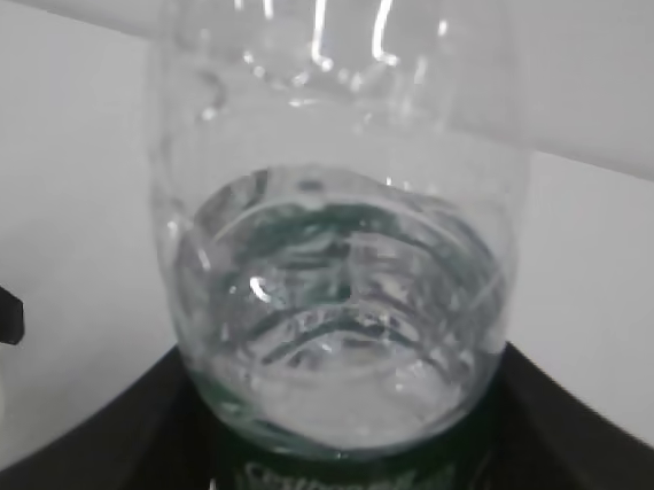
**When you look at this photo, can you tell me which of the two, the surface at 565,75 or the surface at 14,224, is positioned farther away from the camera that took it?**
the surface at 565,75

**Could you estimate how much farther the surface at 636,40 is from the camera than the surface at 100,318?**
7.7cm

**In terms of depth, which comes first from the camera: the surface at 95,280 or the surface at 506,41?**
the surface at 95,280

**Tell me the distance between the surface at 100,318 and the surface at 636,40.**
40.1cm

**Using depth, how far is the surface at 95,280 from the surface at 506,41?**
33.8cm

